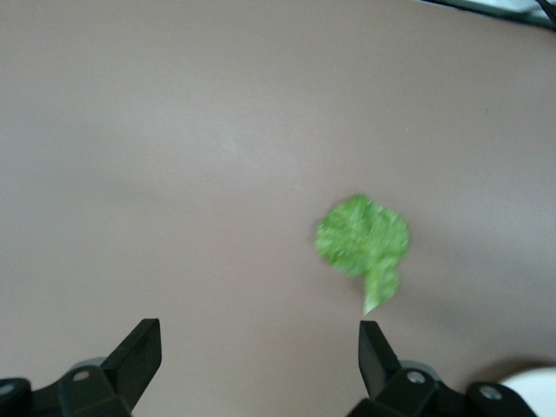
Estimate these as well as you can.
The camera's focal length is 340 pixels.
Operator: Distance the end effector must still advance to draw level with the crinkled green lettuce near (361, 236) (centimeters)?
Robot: About 32.2 centimeters
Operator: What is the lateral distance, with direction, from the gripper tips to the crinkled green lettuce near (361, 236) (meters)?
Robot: 0.127 meters to the right
